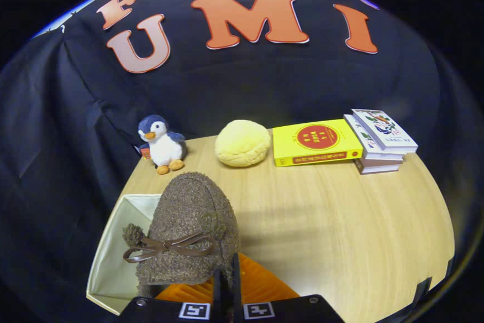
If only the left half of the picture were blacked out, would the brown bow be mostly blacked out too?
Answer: Yes
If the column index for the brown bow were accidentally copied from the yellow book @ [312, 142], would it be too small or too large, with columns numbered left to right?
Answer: Too large
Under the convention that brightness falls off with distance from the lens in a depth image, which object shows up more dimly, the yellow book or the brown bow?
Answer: The yellow book
